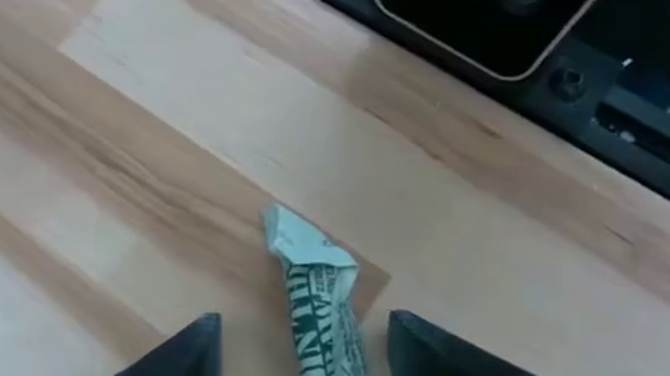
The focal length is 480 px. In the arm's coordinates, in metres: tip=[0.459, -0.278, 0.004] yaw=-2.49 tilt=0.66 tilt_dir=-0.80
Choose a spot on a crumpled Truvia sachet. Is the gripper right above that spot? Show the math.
Crumpled Truvia sachet: at (323, 347)
Where the gripper would land: (310, 334)
Offset right in the image ≈ 0.003 m
Offset up in the image ≈ -0.004 m
Image right, in the arm's axes = (cos(yaw), sin(yaw)) = (cos(-2.49), sin(-2.49)) = (-0.795, -0.606)
Image up, in the arm's axes = (-sin(yaw), cos(yaw)) = (0.606, -0.795)
Move = offset right * image right + offset up * image up = 0.003 * (-0.795, -0.606) + (-0.004) * (0.606, -0.795) = (-0.005, 0.001) m
Goal = tip + move = (0.459, -0.278) + (-0.005, 0.001) = (0.454, -0.277) m
Distance to move = sqrt((-0.005)^2 + 0.001^2) = 0.005 m
Lined up (within 0.02 m)? 0.005 < 0.02, so yes
